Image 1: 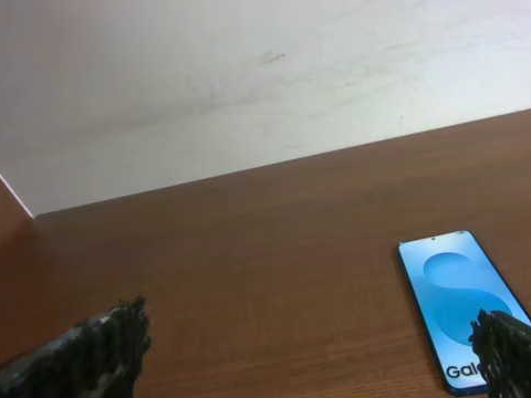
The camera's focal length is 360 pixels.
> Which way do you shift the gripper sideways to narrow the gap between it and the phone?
right
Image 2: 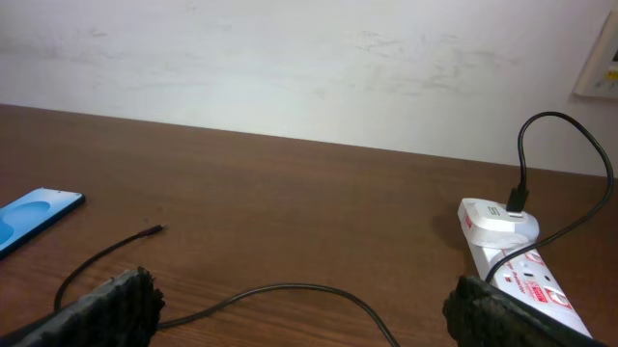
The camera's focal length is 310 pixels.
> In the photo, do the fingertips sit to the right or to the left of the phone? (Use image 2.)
right
